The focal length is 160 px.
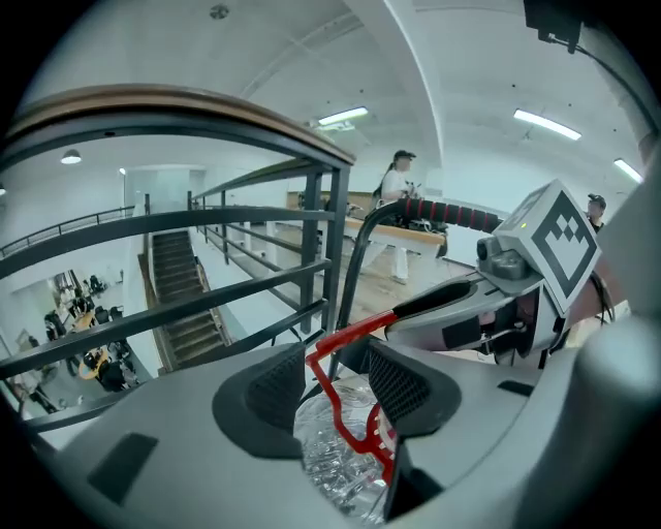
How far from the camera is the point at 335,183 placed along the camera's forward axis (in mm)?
517

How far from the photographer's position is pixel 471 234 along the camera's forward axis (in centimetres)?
303.5

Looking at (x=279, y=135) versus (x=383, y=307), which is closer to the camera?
(x=279, y=135)

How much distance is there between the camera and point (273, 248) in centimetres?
126.6

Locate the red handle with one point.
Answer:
(356, 332)

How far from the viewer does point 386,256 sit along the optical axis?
321.4 cm

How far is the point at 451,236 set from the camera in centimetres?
334.4

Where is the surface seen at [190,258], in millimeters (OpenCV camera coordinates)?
(-4379, -189, 3763)

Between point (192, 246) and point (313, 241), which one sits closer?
point (313, 241)

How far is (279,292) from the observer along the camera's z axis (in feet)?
3.252

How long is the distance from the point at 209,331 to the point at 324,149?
184.36 inches

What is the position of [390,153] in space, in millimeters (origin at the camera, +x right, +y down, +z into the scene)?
(1513, -3065, 3655)

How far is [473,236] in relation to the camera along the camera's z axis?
3.016m

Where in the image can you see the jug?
[336,469]

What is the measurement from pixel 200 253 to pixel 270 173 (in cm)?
326.9

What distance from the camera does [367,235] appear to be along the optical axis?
347 millimetres

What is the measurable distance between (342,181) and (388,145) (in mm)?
4548

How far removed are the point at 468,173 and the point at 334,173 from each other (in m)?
4.139

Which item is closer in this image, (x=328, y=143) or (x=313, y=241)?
(x=328, y=143)
